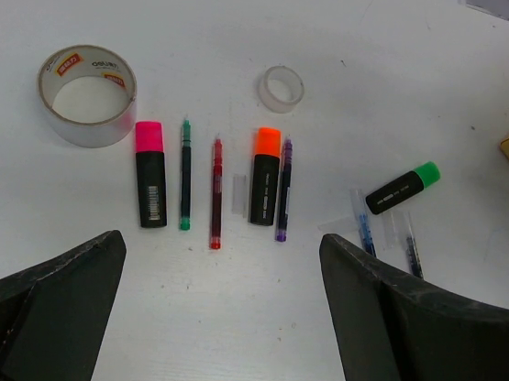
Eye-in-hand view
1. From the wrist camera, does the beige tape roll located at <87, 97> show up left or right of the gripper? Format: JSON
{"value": "left"}
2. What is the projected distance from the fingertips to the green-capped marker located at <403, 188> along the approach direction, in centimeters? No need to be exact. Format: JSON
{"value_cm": 19}
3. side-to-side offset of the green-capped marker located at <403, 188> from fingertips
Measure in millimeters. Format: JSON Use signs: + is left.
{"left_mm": -199}
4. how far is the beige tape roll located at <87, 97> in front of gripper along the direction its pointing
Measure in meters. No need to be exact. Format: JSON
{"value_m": 0.23}
